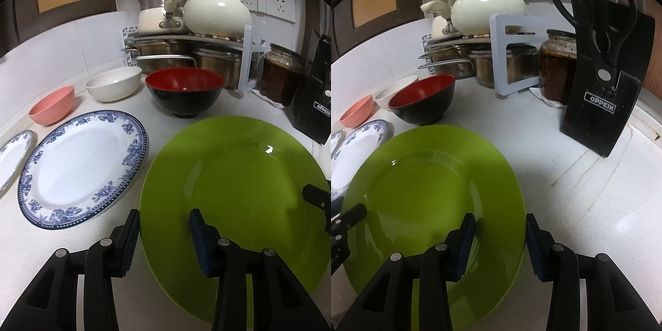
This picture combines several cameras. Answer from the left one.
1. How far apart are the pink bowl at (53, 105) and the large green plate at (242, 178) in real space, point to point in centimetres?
About 35.0 cm.
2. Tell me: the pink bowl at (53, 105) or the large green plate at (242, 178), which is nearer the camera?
The large green plate.
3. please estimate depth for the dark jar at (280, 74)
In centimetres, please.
About 22.5 cm.
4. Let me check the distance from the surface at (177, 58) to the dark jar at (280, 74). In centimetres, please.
About 25.0 cm.
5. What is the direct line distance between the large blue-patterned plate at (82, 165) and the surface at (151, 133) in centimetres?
About 10.8 cm.
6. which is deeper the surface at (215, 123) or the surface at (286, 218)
The surface at (215, 123).
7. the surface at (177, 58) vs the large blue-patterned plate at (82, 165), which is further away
The surface at (177, 58).
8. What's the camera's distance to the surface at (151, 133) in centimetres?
About 22.4 cm.
